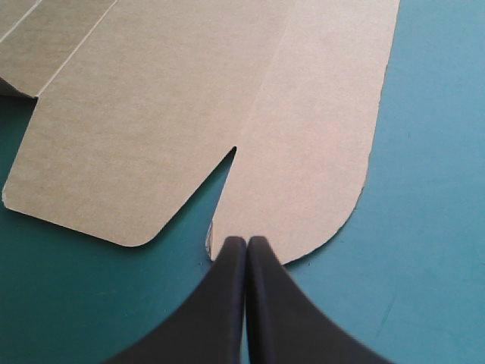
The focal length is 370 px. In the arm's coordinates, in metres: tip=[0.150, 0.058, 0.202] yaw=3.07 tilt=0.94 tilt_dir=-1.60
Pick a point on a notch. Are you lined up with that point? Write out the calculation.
Notch: at (228, 162)
Where the gripper would land if it went straight down: (253, 331)
Error right in the image ≈ -0.018 m
Error up in the image ≈ 0.119 m
Image right, in the arm's axes = (cos(yaw), sin(yaw)) = (cos(3.07), sin(3.07)) = (-0.997, 0.072)
Image up, in the arm's axes = (-sin(yaw), cos(yaw)) = (-0.072, -0.997)
Move = error right × image right + error up × image up = -0.018 × (-0.997, 0.072) + 0.119 × (-0.072, -0.997) = (0.009, -0.120) m
Goal = tip + move = (0.150, 0.058) + (0.009, -0.120) = (0.159, -0.062) m
Length of the move = √(0.009² + (-0.120)²) = 0.120 m
Lined up (within 0.02 m)? 0.120 ≥ 0.02, so no
